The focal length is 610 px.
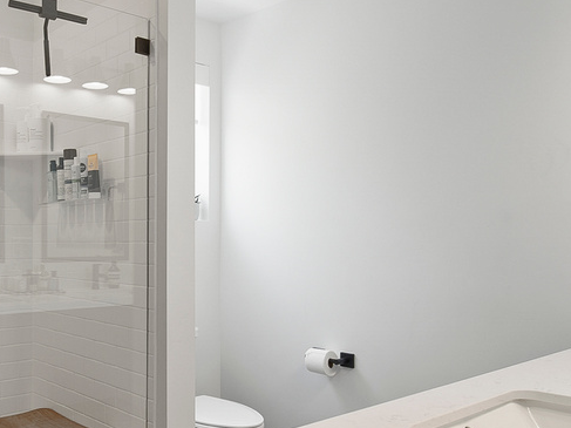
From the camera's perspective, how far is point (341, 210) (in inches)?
126

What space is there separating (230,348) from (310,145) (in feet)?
4.26

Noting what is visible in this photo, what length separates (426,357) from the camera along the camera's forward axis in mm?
2895

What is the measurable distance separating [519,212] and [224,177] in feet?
5.54

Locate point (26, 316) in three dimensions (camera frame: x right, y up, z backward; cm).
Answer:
(-88, -34, -192)

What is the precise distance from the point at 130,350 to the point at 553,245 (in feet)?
5.52

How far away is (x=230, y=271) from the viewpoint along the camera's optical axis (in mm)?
3697

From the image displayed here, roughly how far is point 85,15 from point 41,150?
522 millimetres

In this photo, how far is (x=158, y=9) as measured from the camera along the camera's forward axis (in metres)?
2.17

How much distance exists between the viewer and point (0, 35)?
1.84 metres

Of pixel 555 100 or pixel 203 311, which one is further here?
pixel 203 311

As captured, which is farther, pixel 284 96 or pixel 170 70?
pixel 284 96

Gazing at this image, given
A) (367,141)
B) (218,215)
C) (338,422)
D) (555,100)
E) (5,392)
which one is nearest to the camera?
(338,422)

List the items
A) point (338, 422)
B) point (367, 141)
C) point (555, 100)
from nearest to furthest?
point (338, 422) → point (555, 100) → point (367, 141)

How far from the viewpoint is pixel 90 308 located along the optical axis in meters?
2.07

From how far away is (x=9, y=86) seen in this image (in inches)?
73.0

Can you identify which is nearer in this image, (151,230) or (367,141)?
(151,230)

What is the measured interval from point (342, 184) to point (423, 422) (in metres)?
2.18

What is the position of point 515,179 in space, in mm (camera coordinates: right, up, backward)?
(900, 126, -2723)

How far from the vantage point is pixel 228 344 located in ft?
12.1

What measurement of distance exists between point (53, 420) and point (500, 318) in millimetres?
1844

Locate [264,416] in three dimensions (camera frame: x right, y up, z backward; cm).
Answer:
(-13, -118, -349)

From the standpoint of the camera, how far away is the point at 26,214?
1868 millimetres
